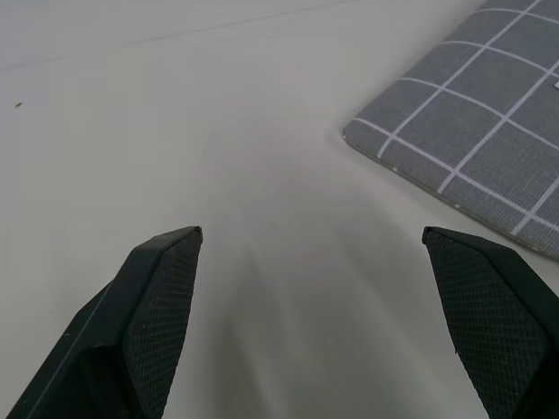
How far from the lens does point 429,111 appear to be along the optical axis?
0.178 metres

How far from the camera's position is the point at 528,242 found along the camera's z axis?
0.137 m

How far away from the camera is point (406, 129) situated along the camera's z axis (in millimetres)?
173

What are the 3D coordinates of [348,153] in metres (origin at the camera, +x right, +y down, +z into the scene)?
(0.034, -0.027, 0.175)

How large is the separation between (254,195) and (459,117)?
107 mm

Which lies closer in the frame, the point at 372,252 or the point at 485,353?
the point at 485,353

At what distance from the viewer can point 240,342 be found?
12.1 cm

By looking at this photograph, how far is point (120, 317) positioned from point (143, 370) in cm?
1.2

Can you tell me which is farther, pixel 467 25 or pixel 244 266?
pixel 467 25

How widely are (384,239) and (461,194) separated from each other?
4.0cm

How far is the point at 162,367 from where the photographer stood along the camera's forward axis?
7.3 centimetres

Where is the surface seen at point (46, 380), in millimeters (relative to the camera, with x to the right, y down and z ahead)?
(-35, 26, 54)

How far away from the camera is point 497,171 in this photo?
0.151m

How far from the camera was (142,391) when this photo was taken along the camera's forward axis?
0.064 meters

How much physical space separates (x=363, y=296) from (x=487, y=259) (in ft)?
0.204

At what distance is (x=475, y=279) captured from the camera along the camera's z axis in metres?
0.077

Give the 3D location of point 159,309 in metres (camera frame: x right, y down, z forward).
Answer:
(-0.024, 0.020, 0.071)

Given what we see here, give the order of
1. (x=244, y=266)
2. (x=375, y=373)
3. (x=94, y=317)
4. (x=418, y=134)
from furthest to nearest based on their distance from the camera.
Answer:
(x=418, y=134)
(x=244, y=266)
(x=375, y=373)
(x=94, y=317)

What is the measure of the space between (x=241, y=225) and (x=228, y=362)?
5.5cm

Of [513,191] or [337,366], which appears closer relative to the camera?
[337,366]

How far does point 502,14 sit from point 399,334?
8.17 inches

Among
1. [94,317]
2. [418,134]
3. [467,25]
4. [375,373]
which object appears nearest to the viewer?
[94,317]

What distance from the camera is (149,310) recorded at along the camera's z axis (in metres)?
0.067
